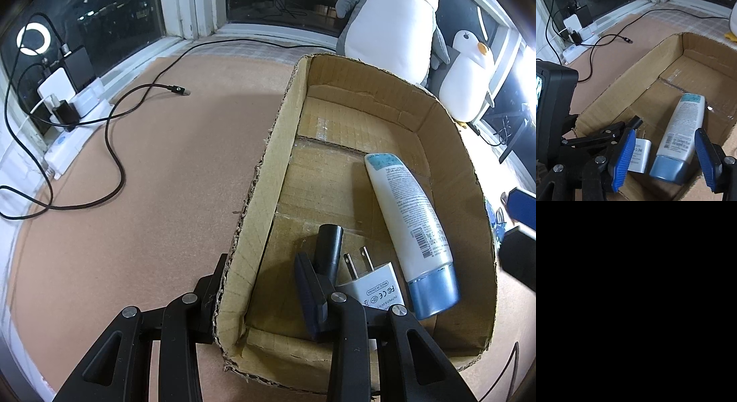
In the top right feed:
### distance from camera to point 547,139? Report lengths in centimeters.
That's 9.9 centimeters.

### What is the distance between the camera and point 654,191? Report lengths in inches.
Looks like 6.9 inches.

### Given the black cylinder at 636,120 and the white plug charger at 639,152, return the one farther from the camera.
The black cylinder is deeper.

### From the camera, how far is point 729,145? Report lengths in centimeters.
I'd estimate 17.9 centimeters.

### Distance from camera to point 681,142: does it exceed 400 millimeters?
No

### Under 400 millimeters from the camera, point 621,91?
Yes

